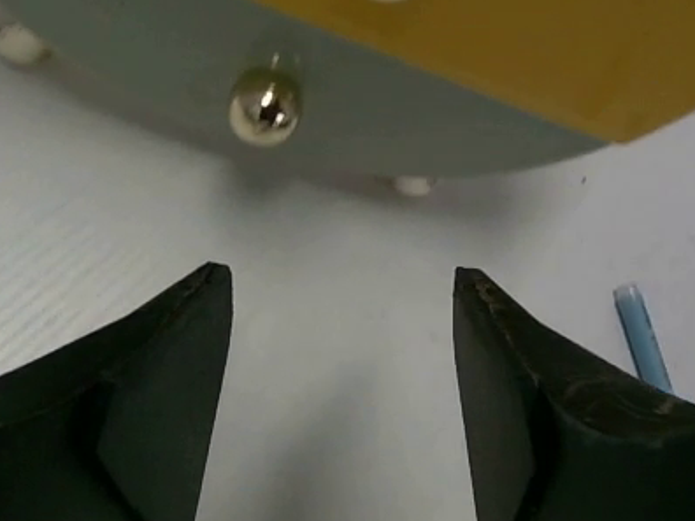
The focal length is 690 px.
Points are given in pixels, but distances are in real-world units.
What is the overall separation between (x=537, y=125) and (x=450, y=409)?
116 mm

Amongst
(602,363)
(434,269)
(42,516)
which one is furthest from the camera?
(434,269)

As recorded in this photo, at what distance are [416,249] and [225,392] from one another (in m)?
0.098

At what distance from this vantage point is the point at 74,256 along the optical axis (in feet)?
0.741

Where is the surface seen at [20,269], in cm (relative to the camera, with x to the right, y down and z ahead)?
(-10.2, 0.3, 21.8)

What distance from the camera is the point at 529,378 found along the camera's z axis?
0.282 feet

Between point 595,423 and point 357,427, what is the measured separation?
18.9cm

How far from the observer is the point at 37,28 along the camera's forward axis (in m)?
0.199

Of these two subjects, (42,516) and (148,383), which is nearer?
(42,516)

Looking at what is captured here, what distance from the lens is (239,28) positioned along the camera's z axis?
18.3 cm

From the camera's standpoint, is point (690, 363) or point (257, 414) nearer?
point (257, 414)

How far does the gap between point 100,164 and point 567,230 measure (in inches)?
8.25

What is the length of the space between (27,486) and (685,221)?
369mm

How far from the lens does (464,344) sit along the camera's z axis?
0.429ft

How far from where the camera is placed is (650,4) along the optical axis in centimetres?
15.9

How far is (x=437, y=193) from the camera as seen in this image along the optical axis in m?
0.298

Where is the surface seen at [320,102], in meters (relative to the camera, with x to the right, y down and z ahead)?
(-0.008, -0.050, 0.213)

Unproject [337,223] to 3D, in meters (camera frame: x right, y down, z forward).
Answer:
(-0.004, -0.015, 0.272)

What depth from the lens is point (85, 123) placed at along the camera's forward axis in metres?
0.240

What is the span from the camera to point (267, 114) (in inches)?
7.86

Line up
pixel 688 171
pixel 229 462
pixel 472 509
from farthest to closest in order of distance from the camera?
pixel 688 171
pixel 472 509
pixel 229 462

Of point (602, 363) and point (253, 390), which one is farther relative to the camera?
point (253, 390)

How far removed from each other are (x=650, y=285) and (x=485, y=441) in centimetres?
26.0
